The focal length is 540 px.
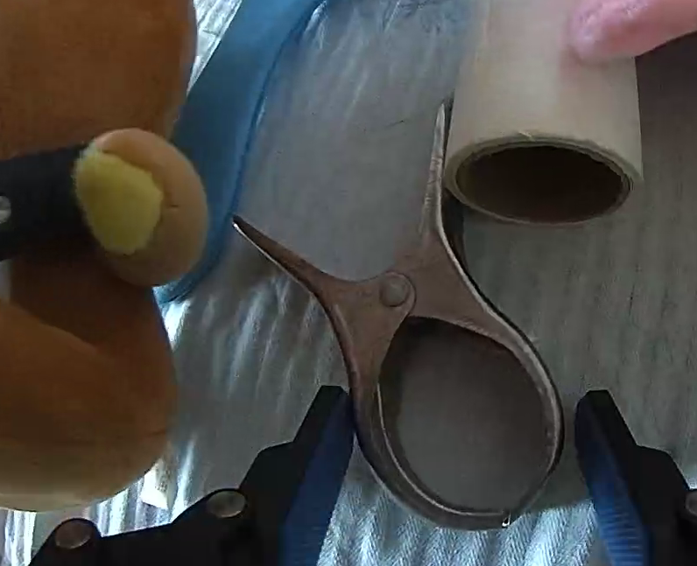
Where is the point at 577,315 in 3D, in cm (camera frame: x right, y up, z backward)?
(5.6, -0.8, -12.4)

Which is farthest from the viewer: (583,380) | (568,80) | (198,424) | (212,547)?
(198,424)

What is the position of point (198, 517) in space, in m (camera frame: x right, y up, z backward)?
(-0.024, -0.035, -0.075)

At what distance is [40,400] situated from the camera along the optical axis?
0.085 meters

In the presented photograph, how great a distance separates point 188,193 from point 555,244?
91 millimetres

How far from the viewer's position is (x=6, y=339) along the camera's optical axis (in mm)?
83

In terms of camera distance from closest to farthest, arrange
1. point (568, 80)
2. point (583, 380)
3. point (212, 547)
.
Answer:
point (212, 547) → point (568, 80) → point (583, 380)

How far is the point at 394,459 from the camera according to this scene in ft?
0.415

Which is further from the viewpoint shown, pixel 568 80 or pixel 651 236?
pixel 651 236

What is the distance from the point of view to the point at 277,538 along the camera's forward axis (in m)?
0.072

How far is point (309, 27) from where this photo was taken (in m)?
0.190

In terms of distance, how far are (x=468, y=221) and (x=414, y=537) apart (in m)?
0.084

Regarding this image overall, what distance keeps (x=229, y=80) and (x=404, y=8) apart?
0.224 ft

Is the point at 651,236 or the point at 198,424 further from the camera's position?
the point at 198,424

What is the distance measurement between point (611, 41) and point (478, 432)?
9.4cm

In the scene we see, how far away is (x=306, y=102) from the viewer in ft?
0.583

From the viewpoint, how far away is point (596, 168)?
11.9 centimetres

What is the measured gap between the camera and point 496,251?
0.449ft

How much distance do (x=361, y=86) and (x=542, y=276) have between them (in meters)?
0.089

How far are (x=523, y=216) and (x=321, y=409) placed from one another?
0.071 metres

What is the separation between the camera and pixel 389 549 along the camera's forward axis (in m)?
0.124

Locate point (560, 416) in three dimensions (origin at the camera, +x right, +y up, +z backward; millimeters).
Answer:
(48, -32, -116)

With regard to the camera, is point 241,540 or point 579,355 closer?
point 241,540
